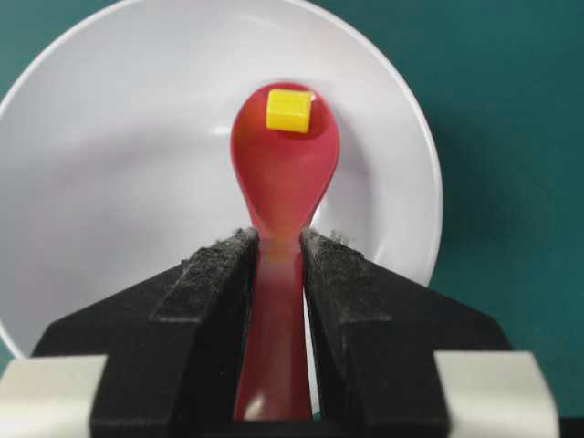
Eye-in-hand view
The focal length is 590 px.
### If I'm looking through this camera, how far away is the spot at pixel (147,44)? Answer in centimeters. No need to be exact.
22

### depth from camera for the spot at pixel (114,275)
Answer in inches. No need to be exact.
9

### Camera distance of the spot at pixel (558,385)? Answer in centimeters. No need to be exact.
24

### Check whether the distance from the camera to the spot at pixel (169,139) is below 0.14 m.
nope

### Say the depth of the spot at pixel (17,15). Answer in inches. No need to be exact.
11

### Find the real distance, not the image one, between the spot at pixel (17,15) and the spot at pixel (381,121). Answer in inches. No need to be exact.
7

